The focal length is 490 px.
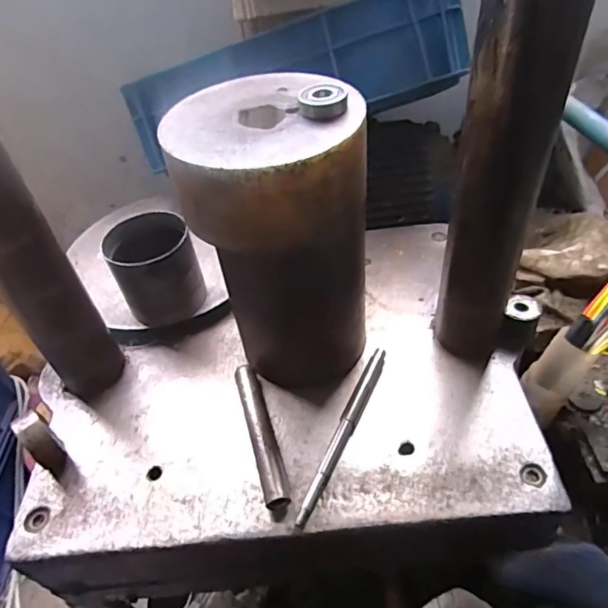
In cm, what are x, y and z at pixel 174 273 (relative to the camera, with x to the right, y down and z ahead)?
(-13.1, -3.1, 49.6)

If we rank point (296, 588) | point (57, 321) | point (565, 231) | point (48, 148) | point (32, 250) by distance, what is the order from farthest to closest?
point (48, 148) > point (565, 231) > point (296, 588) > point (57, 321) > point (32, 250)

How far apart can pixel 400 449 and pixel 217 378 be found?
7.74 inches

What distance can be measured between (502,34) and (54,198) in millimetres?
970

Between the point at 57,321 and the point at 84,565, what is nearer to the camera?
the point at 84,565

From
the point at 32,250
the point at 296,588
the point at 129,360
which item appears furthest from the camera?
the point at 296,588

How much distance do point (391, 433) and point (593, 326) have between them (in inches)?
9.24

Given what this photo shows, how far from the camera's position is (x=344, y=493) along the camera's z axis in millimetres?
409

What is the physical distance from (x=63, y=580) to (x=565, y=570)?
0.398m

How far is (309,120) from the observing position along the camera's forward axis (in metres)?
0.338

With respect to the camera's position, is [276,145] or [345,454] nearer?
[276,145]

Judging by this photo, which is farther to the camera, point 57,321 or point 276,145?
point 57,321

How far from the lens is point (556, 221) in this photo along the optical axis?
778mm

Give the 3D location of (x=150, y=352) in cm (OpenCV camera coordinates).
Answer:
(-16.8, 5.3, 53.7)

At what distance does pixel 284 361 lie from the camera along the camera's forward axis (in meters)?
0.471

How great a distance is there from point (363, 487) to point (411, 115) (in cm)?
60.1

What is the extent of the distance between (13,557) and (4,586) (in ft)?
1.669

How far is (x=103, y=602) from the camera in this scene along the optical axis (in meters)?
0.484

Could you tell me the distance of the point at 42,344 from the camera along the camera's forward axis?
462 millimetres

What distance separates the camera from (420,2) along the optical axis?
546mm

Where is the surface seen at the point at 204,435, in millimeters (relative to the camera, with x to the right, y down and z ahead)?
(-93, 122, 459)

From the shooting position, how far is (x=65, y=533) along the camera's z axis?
1.334ft

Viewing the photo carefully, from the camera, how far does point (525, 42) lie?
0.300 metres
